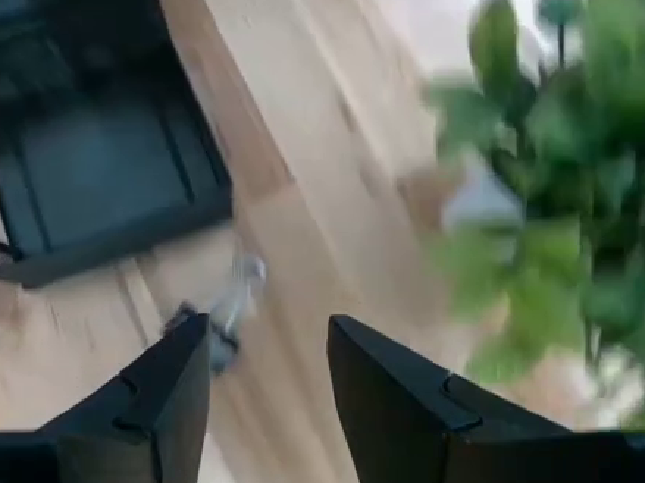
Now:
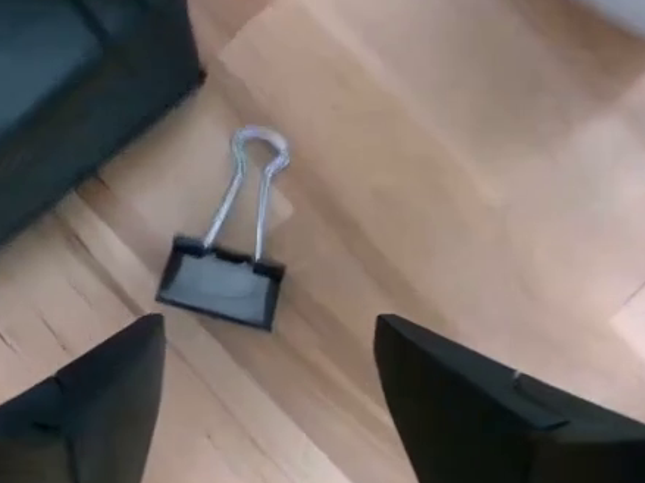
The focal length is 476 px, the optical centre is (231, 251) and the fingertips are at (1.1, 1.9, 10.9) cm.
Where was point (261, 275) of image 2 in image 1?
[227, 341]
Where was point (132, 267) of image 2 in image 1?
[150, 310]
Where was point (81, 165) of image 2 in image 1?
[145, 243]
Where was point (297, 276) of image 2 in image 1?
[246, 351]
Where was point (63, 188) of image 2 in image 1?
[127, 251]
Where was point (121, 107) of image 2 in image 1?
[179, 223]
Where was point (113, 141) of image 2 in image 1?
[167, 236]
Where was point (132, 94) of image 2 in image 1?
[188, 218]
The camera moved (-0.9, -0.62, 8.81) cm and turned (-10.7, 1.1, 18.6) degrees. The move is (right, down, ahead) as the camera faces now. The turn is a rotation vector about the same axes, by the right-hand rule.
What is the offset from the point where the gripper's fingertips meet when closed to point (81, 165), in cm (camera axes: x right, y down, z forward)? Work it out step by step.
In image 1: (145, 243)
Lens distortion: small
Without the rotation = (145, 243) rotated by (10.7, -1.1, -18.6) degrees = (122, 184)
Parallax in x = 122 - 81 = 41 px
Pixels from centre = 122 - 231 = -109 px
Depth = (focal length · move right - pixels from centre · move ahead) / parallax = (476 · (-0.9) - (-109) · 8.81) / 41 = (-428.4 - (-960.29)) / 41 = 531.89 / 41 = 13.0 cm
Right of the camera = (x - centre x) · depth / focal length = (81 - 231) · 13.0 / 476 = -4.1 cm
Down from the camera = (y - centre y) · depth / focal length = (165 - 251) · 13.0 / 476 = -2.3 cm
Offset = (right, down, depth) - fingertips = (-4.1, -2.3, 13.0) - (1.1, 1.9, 10.9) = (-5.2, -4.2, 2.1) cm
Between the fingers? no
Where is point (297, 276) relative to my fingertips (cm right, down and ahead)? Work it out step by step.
In image 1: (246, 351)
Lens distortion: small
Without the rotation = (246, 351) rotated by (10.7, -1.1, -18.6) degrees = (253, 254)
Parallax in x = 253 - 297 = -44 px
Pixels from centre = 253 - 231 = 22 px
Depth = (focal length · move right - pixels from centre · move ahead) / parallax = (476 · (-0.9) - 22 · 8.81) / (-44) = (-428.4 - 193.82) / (-44) = -622.22 / (-44) = 14.1 cm
Right of the camera = (x - centre x) · depth / focal length = (297 - 231) · 14.1 / 476 = 2.0 cm
Down from the camera = (y - centre y) · depth / focal length = (276 - 251) · 14.1 / 476 = 0.7 cm
Offset = (right, down, depth) - fingertips = (2.0, 0.7, 14.1) - (1.1, 1.9, 10.9) = (0.9, -1.2, 3.2) cm
Between the fingers? no
